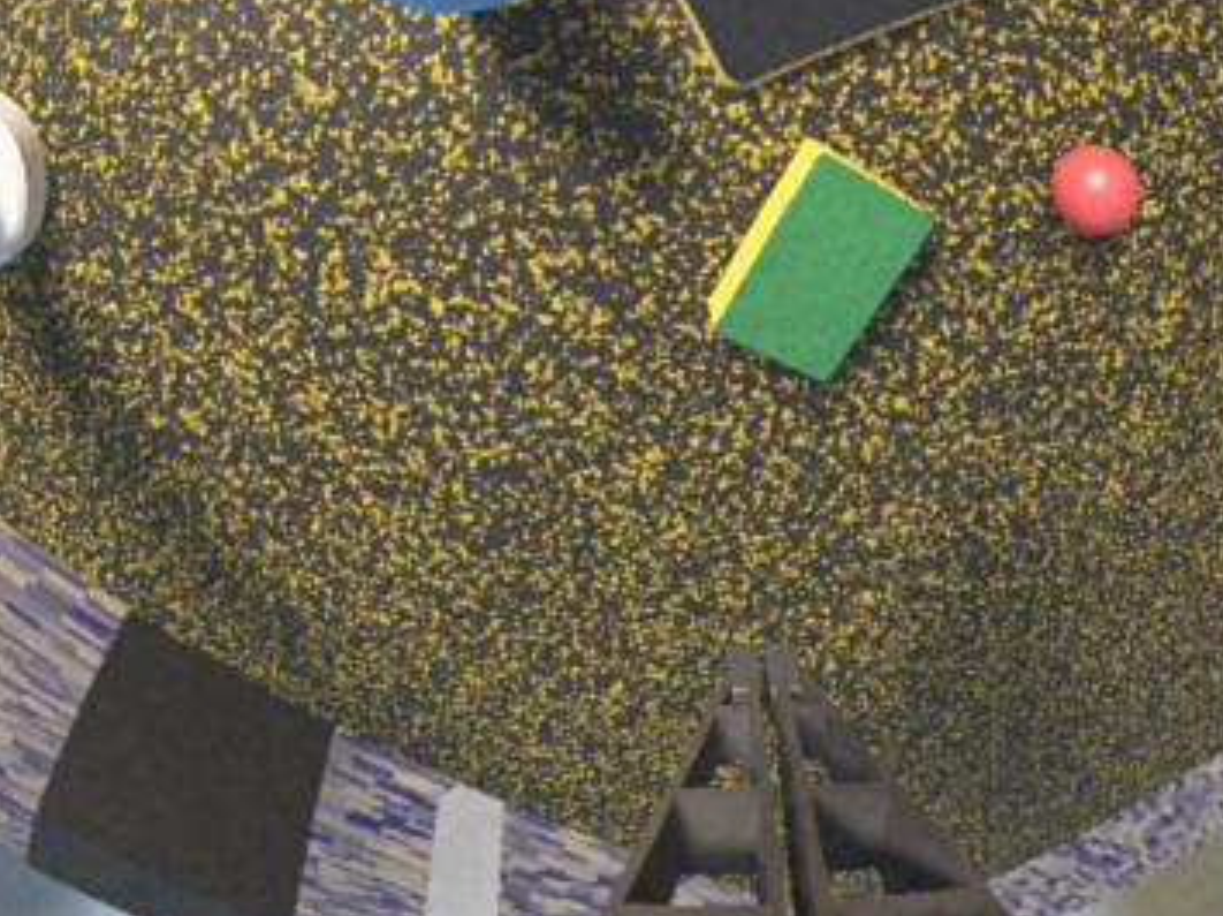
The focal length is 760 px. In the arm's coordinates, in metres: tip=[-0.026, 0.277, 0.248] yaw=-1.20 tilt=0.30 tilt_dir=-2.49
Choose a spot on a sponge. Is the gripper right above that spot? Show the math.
Sponge: at (817, 260)
Where the gripper would land: (685, 259)
Error right in the image: about 0.051 m
Error up in the image: about 0.009 m
Image right, in the arm's axes = (cos(yaw), sin(yaw)) = (cos(-1.20), sin(-1.20)) = (0.362, -0.932)
Image up, in the arm's axes = (-sin(yaw), cos(yaw)) = (0.932, 0.362)
Move = error right * image right + error up * image up = 0.051 * (0.362, -0.932) + 0.009 * (0.932, 0.362) = (0.027, -0.044) m
Target = tip + move = (-0.026, 0.277) + (0.027, -0.044) = (0.001, 0.233) m
Length of the move = sqrt(0.027^2 + (-0.044)^2) = 0.052 m
Lined up (within 0.02 m)? 0.052 >= 0.02, so no
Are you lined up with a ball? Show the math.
Ball: at (1096, 188)
Where the gripper would land: (685, 259)
Error right in the image: about 0.168 m
Error up in the image: about 0.048 m
Image right, in the arm's axes = (cos(yaw), sin(yaw)) = (cos(-1.20), sin(-1.20)) = (0.362, -0.932)
Image up, in the arm's axes = (-sin(yaw), cos(yaw)) = (0.932, 0.362)
Move = error right * image right + error up * image up = 0.168 * (0.362, -0.932) + 0.048 * (0.932, 0.362) = (0.106, -0.139) m
Target = tip + move = (-0.026, 0.277) + (0.106, -0.139) = (0.080, 0.138) m
Length of the move = sqrt(0.106^2 + (-0.139)^2) = 0.175 m
Lined up (within 0.02 m)? 0.175 >= 0.02, so no
